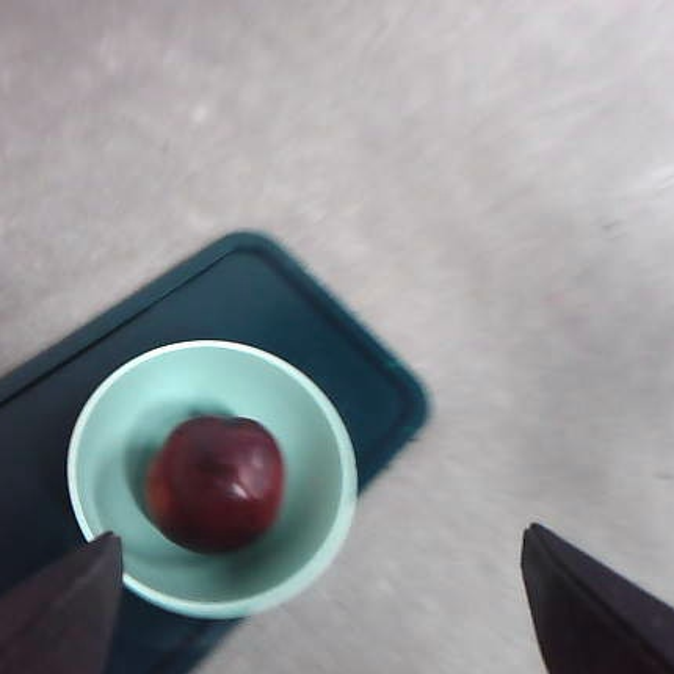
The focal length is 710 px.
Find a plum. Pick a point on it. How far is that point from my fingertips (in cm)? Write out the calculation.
Where the fingertips would meet: pixel (331, 547), depth ~ 12.3 cm
Plum: pixel (215, 485), depth ~ 30.4 cm
Forward = object depth - fingertip depth = 30.4 - 12.3 = 18.1 cm
Right of the fingertips ~ -4.8 cm
Down from the fingertips ~ 1.7 cm
Total distance = sqrt(forward**2 + right**2 + down**2) = sqrt(18.1**2 + (-4.8)**2 + 1.7**2) = 18.8 cm
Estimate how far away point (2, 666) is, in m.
0.09
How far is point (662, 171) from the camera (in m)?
0.58
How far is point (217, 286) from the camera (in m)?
0.41
